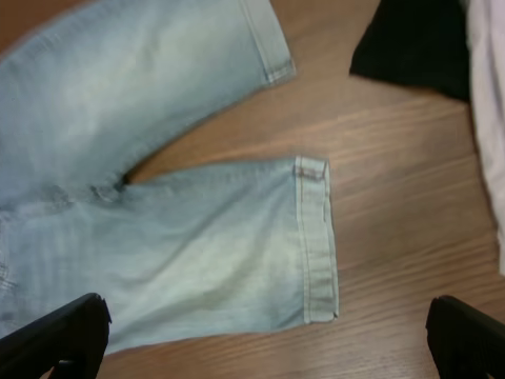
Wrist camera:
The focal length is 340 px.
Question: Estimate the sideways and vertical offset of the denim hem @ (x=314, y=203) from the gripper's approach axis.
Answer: right 51 millimetres, then down 107 millimetres

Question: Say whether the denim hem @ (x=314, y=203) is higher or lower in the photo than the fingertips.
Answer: higher

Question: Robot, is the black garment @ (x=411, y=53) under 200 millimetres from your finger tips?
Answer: nope

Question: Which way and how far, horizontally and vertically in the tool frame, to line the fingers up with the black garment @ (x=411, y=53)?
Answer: right 151 millimetres, then up 52 millimetres

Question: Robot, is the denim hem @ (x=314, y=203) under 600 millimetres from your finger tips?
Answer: yep

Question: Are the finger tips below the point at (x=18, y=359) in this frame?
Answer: nope

